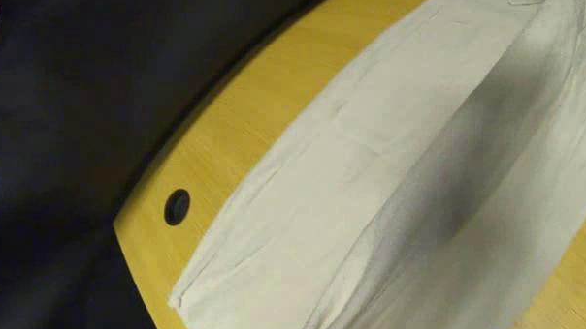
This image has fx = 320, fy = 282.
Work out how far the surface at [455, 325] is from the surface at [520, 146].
Roughly 14.7 cm.
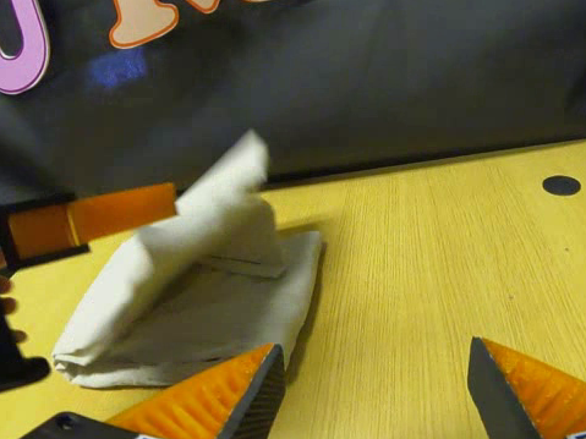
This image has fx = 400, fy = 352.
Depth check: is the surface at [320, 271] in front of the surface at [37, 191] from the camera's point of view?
Yes.
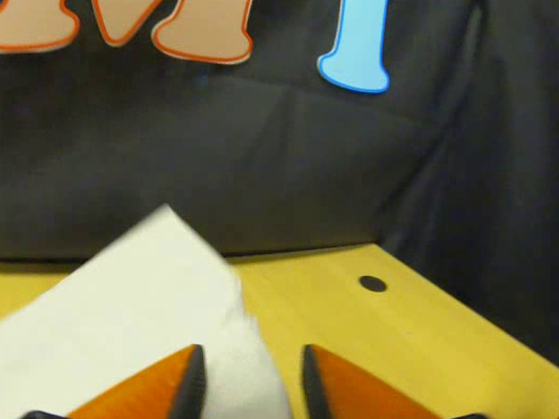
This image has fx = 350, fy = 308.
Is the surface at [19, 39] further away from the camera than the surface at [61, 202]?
No.
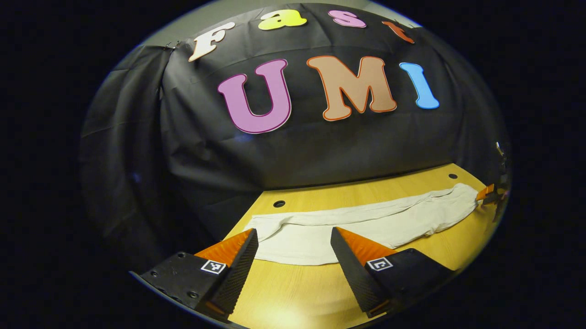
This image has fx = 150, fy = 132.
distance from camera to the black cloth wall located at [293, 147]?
Roughly 56.8 cm.
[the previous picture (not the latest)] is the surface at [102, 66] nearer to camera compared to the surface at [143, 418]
No.
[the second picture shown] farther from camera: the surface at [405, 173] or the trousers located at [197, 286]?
The surface at [405, 173].
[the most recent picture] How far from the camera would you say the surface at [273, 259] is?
Roughly 31.7 cm.
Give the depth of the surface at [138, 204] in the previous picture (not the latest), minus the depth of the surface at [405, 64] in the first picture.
12.2 cm.
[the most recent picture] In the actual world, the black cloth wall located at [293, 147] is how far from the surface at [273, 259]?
Roughly 45.0 cm.
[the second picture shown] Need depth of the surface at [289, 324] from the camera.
Roughly 38.0 cm.
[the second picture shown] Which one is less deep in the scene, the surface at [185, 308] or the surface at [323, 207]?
The surface at [185, 308].
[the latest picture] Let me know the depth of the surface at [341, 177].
Roughly 59.9 cm.
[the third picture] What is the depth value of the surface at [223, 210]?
Roughly 46.2 cm.
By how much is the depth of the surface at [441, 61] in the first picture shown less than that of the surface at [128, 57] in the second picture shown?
21.6 cm.
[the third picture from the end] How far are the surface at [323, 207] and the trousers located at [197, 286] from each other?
Roughly 22.9 cm.
